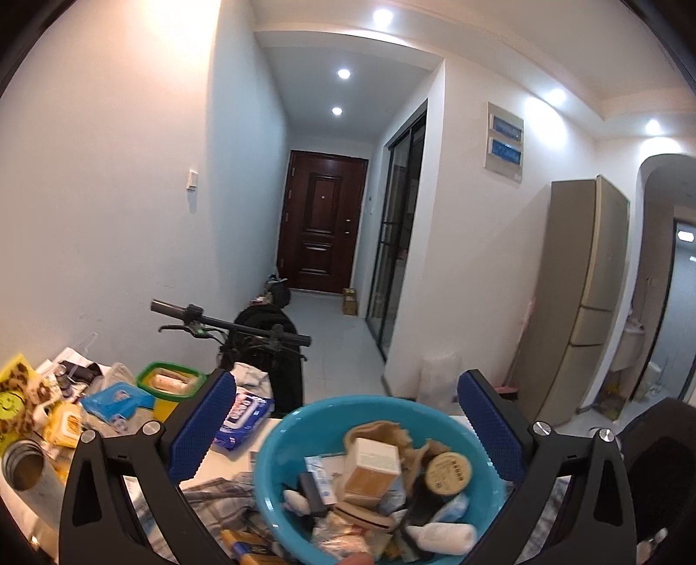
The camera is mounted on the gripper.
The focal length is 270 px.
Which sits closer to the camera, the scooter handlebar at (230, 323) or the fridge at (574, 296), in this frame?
the scooter handlebar
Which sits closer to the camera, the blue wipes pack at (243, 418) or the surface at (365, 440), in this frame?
the surface at (365, 440)
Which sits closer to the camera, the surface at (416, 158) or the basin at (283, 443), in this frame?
the basin at (283, 443)
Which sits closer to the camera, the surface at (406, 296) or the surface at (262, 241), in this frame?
the surface at (406, 296)
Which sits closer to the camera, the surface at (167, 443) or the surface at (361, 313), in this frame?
the surface at (167, 443)
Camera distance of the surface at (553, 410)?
approx. 1.32 meters
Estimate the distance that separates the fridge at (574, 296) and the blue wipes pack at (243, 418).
approx. 1.78 meters
